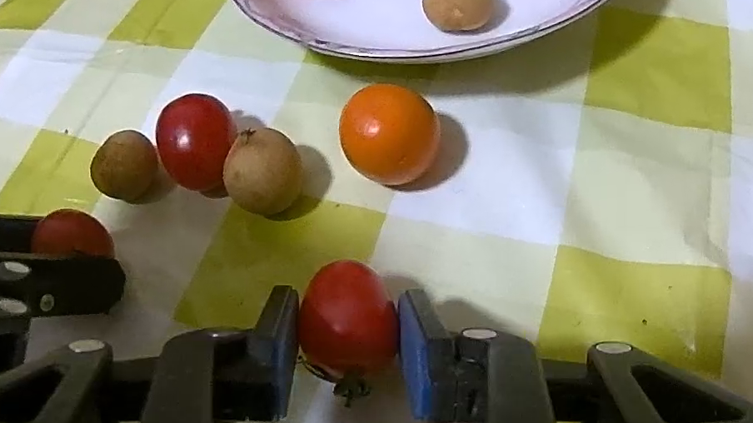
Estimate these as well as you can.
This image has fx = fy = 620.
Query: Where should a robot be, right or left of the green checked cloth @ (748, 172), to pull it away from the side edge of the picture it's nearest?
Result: left
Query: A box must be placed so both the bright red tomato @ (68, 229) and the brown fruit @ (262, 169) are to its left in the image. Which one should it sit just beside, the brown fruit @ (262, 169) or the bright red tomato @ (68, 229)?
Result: the brown fruit
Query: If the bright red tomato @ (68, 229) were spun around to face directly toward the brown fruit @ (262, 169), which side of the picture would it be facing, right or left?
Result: right
